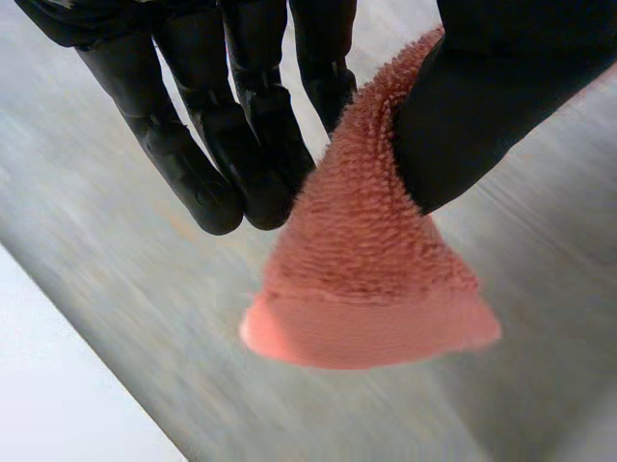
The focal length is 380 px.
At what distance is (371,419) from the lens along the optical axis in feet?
1.69

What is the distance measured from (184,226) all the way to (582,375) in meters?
0.59

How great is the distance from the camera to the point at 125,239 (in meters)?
0.60

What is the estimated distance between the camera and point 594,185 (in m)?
0.52

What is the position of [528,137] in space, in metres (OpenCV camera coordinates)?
(0.316, -0.140, 0.540)

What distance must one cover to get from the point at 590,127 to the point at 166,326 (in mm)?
682

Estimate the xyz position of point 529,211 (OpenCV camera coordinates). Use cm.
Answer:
(30.9, -3.2, 52.7)

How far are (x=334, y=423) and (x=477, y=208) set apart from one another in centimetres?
36.4

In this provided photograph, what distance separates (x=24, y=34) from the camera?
671 mm

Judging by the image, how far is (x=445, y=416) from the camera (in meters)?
0.50

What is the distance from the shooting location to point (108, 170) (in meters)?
0.62

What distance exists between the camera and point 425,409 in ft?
1.67

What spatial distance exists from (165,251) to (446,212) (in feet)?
1.40

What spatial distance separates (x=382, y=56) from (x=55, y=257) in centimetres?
61.3

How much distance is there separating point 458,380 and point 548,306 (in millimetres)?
157

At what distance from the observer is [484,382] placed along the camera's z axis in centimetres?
50.4

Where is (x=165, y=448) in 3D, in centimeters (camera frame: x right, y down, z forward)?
(-21.1, 31.4, 55.0)

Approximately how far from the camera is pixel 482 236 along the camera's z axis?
53.0 cm
